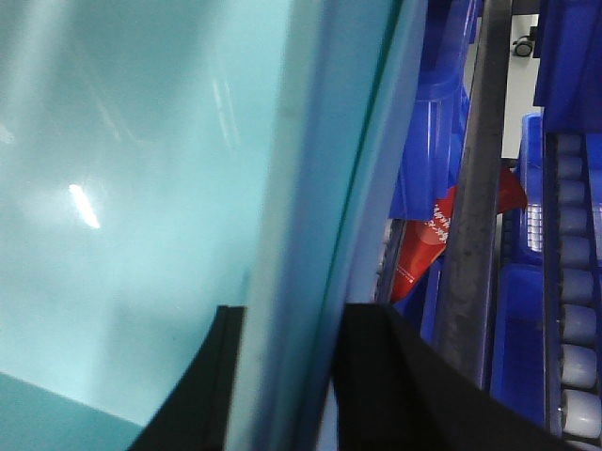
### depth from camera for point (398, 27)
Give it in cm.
about 10.5 centimeters

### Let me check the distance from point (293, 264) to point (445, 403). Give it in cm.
about 3.2 centimeters

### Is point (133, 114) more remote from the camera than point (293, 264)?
yes

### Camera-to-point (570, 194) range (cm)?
about 45.9 centimeters

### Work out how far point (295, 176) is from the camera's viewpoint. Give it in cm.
about 7.8 centimeters

